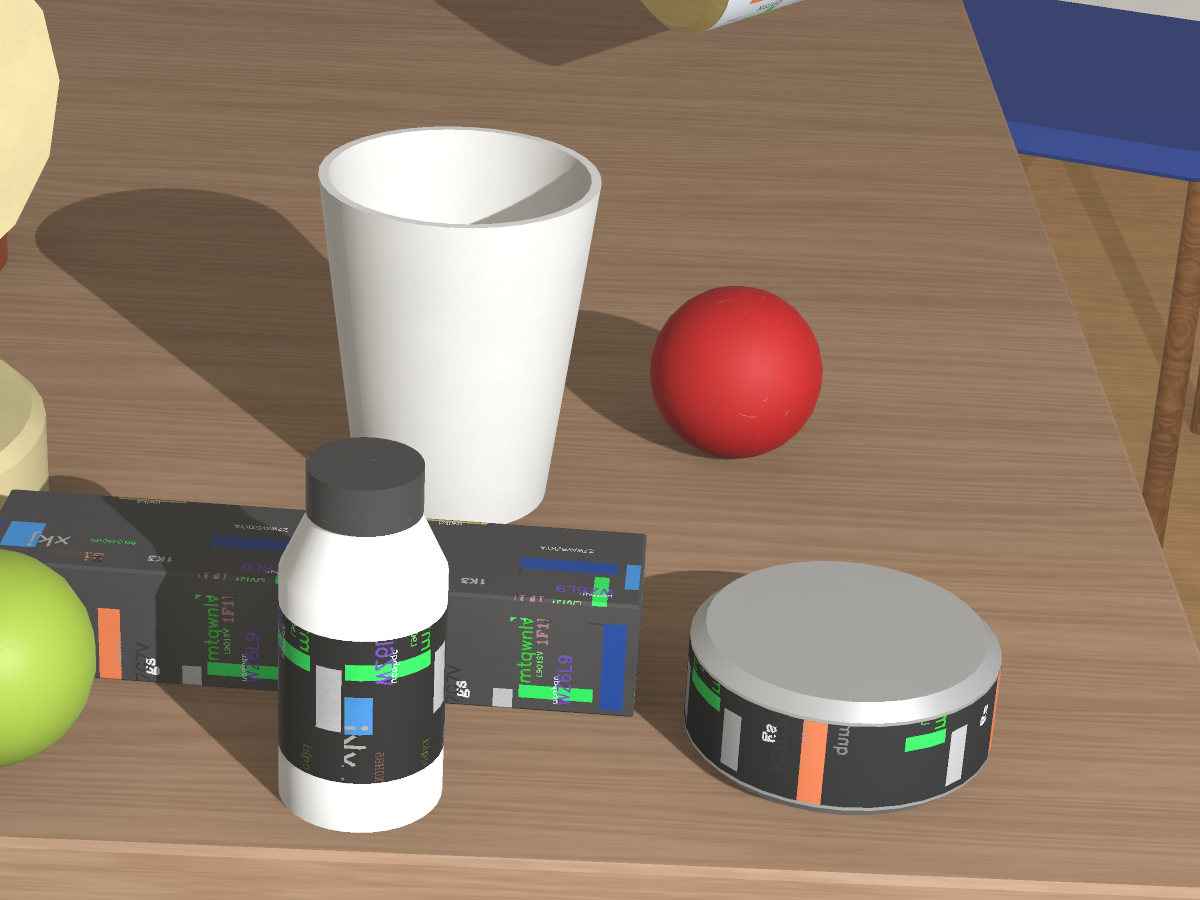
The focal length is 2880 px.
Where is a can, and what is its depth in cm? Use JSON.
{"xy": [841, 687], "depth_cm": 75.5}
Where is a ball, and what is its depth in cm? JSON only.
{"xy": [736, 372], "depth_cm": 91.8}
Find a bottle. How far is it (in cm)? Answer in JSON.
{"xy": [362, 643], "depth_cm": 72.0}
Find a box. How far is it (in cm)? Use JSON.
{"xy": [222, 594], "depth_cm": 79.3}
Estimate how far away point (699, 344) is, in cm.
92.2
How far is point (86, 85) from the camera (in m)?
1.250
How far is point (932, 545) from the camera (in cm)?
90.5
